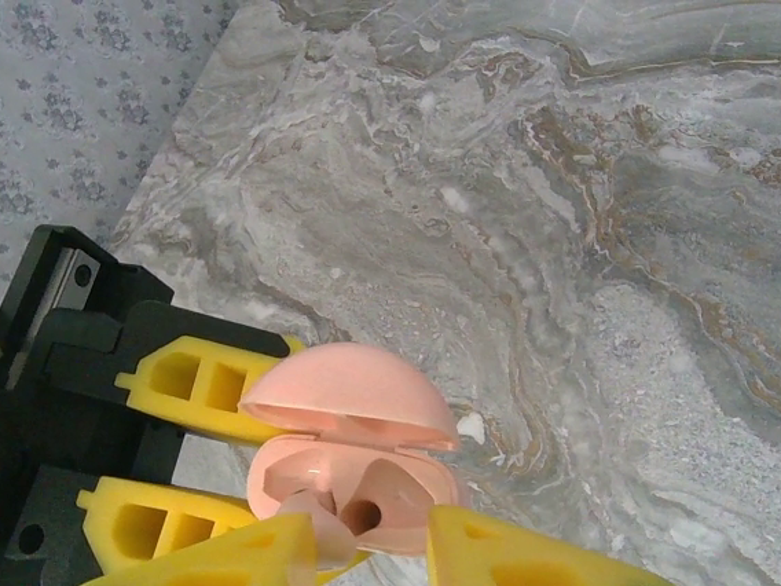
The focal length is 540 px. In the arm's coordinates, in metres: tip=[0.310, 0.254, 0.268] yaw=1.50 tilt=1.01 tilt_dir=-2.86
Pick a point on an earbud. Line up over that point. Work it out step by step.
Earbud: pixel (321, 528)
Going straight down, the gripper lands at: (417, 542)
Offset right in the image ≈ -0.010 m
Offset up in the image ≈ 0.001 m
Image right, in the arm's axes = (cos(yaw), sin(yaw)) = (cos(1.50), sin(1.50)) = (0.071, 0.997)
Image up, in the arm's axes = (-sin(yaw), cos(yaw)) = (-0.997, 0.071)
Move = offset right × image right + offset up × image up = -0.010 × (0.071, 0.997) + 0.001 × (-0.997, 0.071) = (-0.002, -0.010) m
Target = tip + move = (0.310, 0.254) + (-0.002, -0.010) = (0.308, 0.244) m
Length of the move = √((-0.002)² + (-0.010)²) = 0.010 m
Lined up before the move (within 0.02 m)? 0.010 < 0.02, so yes
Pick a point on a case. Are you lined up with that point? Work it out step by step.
Case: pixel (349, 402)
Going straight down, the gripper lands at: (417, 542)
Offset right in the image ≈ -0.006 m
Offset up in the image ≈ 0.026 m
Image right, in the arm's axes = (cos(yaw), sin(yaw)) = (cos(1.50), sin(1.50)) = (0.071, 0.997)
Image up, in the arm's axes = (-sin(yaw), cos(yaw)) = (-0.997, 0.071)
Move = offset right × image right + offset up × image up = -0.006 × (0.071, 0.997) + 0.026 × (-0.997, 0.071) = (-0.026, -0.004) m
Target = tip + move = (0.310, 0.254) + (-0.026, -0.004) = (0.284, 0.250) m
Length of the move = √((-0.026)² + (-0.004)²) = 0.026 m
Lined up (within 0.02 m)? 0.026 ≥ 0.02, so no
